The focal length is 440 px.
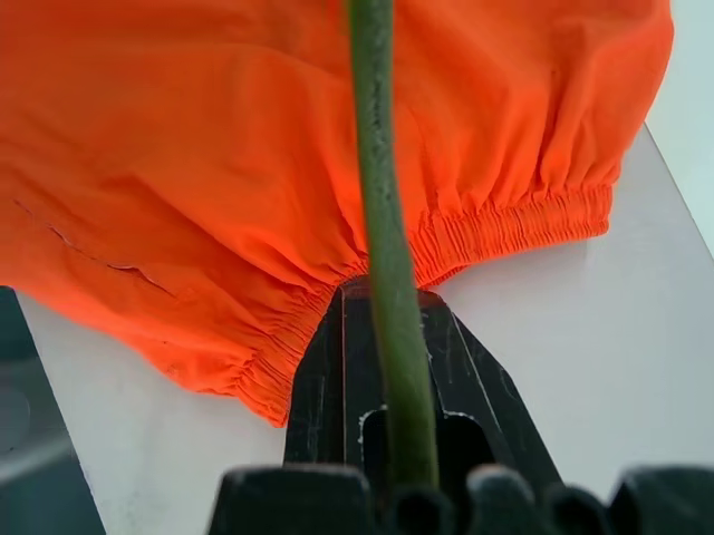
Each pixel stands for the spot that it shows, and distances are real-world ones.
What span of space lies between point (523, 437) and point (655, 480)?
0.016 metres

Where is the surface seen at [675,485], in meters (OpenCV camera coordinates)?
(0.033, 0.022, 0.044)

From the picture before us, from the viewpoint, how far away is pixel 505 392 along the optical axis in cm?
6.3

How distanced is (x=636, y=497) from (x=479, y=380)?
24 mm

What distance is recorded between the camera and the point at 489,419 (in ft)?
0.193

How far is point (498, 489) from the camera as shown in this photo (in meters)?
0.051

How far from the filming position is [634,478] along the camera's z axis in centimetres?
4.5

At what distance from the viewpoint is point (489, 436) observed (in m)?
0.057

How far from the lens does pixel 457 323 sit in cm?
7.1

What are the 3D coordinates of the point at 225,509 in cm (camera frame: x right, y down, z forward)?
(-1.2, 2.4, 4.3)

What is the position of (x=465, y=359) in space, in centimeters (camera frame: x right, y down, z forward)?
(1.7, 1.4, 6.6)

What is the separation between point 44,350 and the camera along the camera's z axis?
0.204m

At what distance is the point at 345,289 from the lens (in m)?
0.075

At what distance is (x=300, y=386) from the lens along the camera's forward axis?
6.3cm
